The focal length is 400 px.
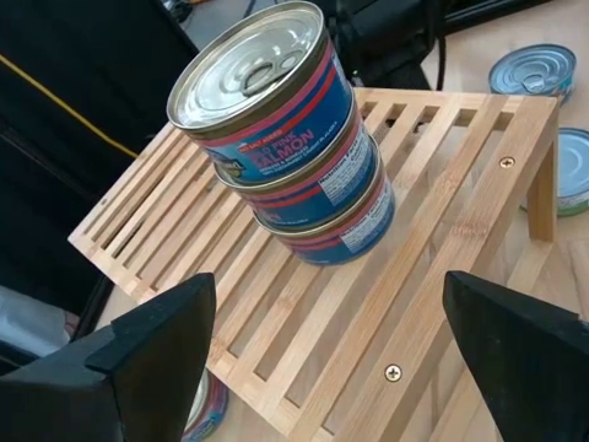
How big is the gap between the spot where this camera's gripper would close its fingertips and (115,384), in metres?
0.062

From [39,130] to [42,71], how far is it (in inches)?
10.33

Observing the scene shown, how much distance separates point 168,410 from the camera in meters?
0.078

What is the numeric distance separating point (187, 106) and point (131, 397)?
15.8 centimetres

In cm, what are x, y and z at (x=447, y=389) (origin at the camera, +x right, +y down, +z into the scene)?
(12.9, 14.3, 33.4)

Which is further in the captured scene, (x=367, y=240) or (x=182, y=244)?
(x=182, y=244)

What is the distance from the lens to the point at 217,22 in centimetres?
360.9

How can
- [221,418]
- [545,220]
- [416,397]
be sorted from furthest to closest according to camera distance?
[221,418], [545,220], [416,397]

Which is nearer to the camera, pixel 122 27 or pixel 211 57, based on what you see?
pixel 211 57

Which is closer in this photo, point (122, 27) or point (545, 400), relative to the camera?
point (545, 400)

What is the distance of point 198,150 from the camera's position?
0.420 m

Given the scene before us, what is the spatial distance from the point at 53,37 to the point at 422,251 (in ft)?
5.802

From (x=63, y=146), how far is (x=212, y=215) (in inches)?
67.50

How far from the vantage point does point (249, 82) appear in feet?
0.596

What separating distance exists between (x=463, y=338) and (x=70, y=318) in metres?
1.502

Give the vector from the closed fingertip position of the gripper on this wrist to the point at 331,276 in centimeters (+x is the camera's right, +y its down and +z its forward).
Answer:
(1.4, 1.5, 14.0)

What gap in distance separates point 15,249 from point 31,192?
12.76 inches

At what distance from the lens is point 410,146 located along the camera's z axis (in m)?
0.291

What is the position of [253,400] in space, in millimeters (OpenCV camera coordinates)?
(-24, 103, 225)

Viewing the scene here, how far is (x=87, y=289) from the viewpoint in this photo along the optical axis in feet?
4.852

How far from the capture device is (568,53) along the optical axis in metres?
0.441

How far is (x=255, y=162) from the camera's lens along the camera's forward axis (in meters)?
0.185

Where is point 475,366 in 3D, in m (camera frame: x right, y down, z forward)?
(0.042, 0.033, 0.091)

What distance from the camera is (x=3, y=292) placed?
45.94 inches

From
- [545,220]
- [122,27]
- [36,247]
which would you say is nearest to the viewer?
[545,220]

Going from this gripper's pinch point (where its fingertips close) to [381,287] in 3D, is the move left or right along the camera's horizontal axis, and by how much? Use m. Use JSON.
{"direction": "right", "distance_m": 0.040}

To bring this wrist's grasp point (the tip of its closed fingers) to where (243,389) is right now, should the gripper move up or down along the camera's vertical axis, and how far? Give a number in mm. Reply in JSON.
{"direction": "down", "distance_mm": 79}
